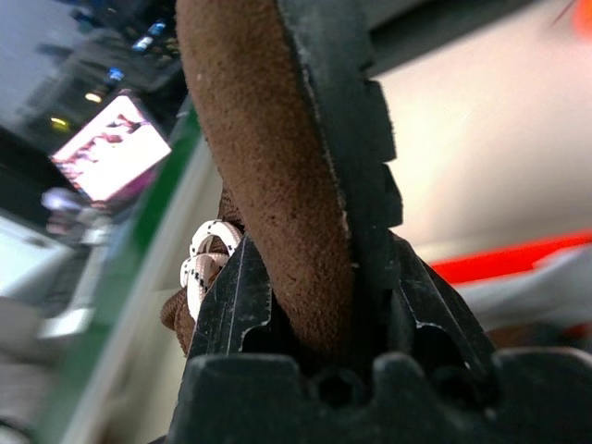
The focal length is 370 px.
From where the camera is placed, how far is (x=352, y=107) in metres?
0.060

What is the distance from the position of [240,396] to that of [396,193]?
0.040 m

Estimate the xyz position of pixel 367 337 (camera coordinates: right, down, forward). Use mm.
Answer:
(13, 20, 63)

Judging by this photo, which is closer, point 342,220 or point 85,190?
point 342,220

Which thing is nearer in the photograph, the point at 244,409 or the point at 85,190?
the point at 244,409

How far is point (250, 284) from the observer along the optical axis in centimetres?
6.7

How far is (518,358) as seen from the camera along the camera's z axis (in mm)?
55

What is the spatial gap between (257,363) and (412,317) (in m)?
0.027

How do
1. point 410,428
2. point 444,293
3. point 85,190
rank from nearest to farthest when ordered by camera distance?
point 410,428
point 444,293
point 85,190

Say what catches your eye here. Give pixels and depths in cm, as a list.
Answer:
- brown suede [269, 139]: 5.7 cm

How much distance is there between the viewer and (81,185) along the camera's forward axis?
0.824 m

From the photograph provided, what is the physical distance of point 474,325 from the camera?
6.3 cm

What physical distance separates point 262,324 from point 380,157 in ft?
0.109

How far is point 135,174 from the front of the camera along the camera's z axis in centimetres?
75.9

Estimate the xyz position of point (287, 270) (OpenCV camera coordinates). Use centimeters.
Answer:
(-0.1, 0.8, 5.8)

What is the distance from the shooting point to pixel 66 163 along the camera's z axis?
801 mm

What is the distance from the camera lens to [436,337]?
6.1 centimetres

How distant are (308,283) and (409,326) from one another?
19 millimetres
